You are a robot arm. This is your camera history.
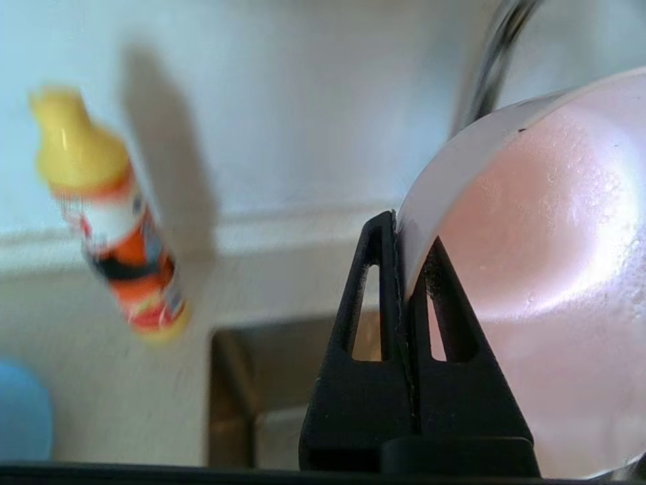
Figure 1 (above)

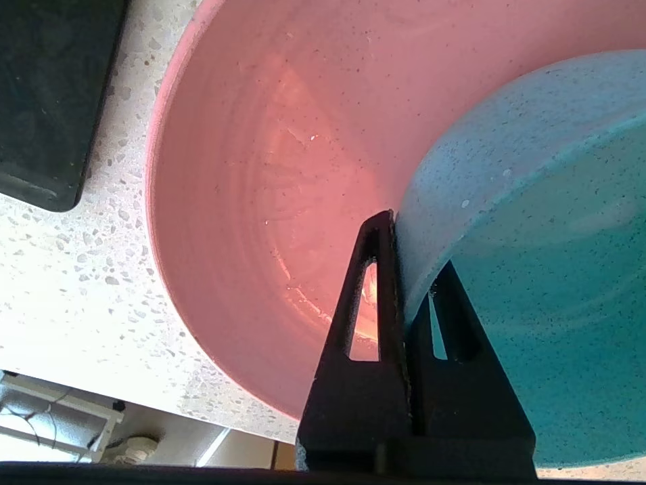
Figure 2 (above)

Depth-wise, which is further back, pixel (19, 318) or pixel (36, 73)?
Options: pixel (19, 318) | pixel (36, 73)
pixel (19, 318)
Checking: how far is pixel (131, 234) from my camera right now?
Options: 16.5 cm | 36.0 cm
16.5 cm
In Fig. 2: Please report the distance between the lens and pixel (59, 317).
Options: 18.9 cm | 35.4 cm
18.9 cm
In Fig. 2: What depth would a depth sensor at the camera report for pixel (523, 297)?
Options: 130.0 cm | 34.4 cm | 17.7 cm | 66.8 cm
17.7 cm
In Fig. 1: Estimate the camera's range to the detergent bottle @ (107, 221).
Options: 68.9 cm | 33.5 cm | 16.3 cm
33.5 cm
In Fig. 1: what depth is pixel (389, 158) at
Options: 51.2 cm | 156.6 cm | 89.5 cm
51.2 cm
